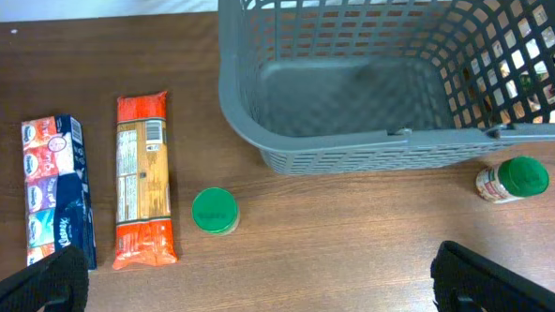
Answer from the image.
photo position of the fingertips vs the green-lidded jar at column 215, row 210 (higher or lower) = lower
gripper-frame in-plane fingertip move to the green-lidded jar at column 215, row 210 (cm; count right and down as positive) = -9.3, 19.6
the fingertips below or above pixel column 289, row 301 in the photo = above
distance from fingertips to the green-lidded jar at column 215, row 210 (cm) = 36.5
